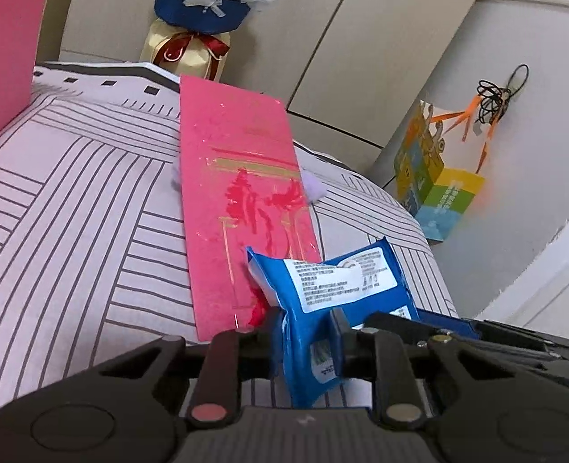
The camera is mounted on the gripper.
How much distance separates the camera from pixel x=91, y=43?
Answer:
About 0.69 m
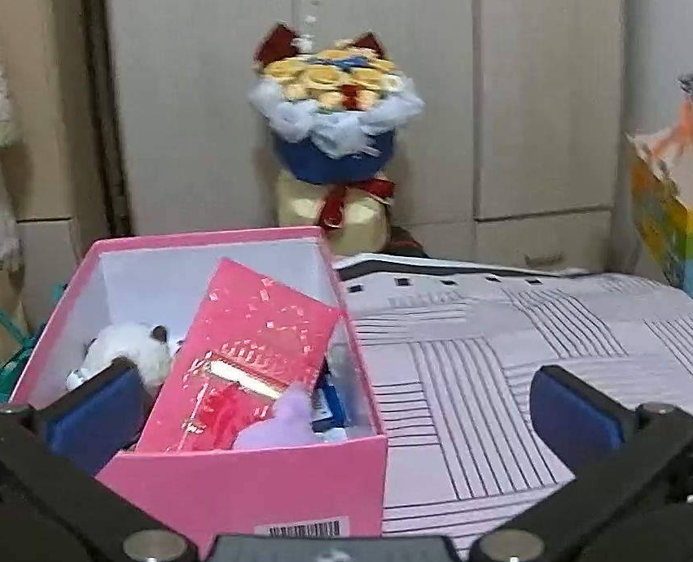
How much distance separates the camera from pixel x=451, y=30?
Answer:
About 1.10 m
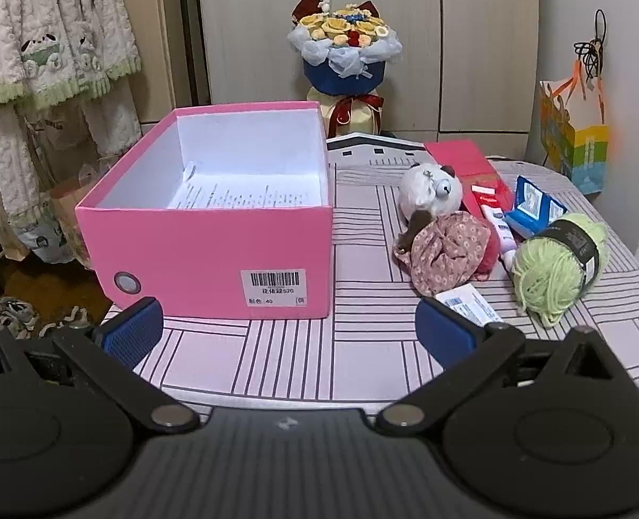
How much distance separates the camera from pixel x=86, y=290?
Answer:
About 1.31 m
